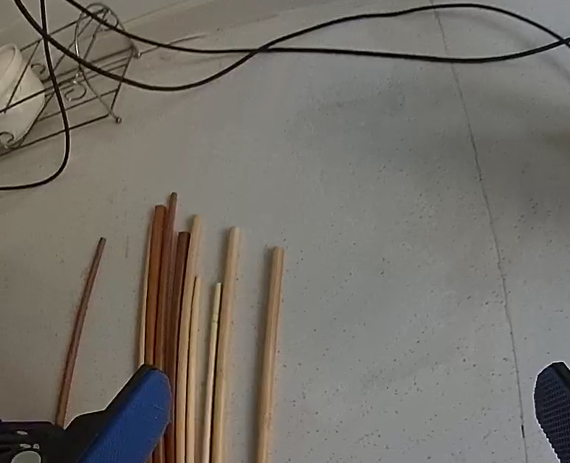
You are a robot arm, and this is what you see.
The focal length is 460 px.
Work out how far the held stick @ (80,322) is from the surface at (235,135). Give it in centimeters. 18.3 centimeters
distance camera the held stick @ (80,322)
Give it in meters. 0.308 meters
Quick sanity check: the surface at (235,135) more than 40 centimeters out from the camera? no
